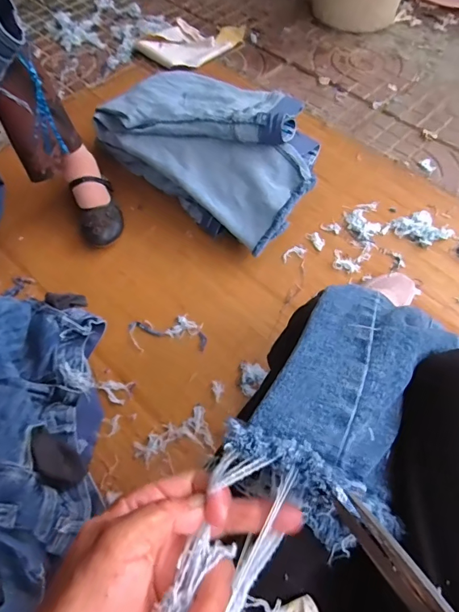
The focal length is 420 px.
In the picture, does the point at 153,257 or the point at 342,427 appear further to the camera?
the point at 153,257

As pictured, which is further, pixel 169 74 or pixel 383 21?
pixel 383 21

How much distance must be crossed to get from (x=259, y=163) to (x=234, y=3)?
1042 millimetres

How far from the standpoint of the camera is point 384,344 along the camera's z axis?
0.952ft

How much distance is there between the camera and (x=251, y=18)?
56.41 inches

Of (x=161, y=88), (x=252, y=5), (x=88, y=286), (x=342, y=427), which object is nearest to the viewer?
(x=342, y=427)

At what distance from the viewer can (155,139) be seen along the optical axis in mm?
869

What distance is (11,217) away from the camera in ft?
2.94

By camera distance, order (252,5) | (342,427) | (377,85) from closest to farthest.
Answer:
(342,427) < (377,85) < (252,5)

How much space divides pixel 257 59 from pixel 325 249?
2.539 feet

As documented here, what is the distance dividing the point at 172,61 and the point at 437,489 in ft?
4.36

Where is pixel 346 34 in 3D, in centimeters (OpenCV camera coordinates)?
(37.5, -87.2, 134.2)

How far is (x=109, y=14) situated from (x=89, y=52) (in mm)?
253

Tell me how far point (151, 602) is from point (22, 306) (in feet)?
2.10

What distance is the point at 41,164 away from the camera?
30.09 inches

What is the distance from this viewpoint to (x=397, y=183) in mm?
938

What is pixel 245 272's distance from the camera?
2.694ft

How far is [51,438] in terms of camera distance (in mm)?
623

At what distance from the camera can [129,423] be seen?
693mm

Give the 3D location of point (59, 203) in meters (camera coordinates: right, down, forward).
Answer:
(-0.363, -0.220, 0.895)

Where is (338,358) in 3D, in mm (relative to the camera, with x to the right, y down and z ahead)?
(73, 35, 279)

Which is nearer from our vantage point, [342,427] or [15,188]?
[342,427]

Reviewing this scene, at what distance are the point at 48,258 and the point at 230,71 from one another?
792 mm
